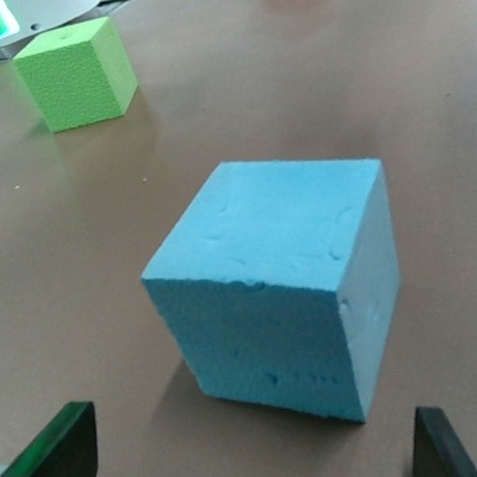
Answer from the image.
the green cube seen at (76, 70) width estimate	7.8 cm
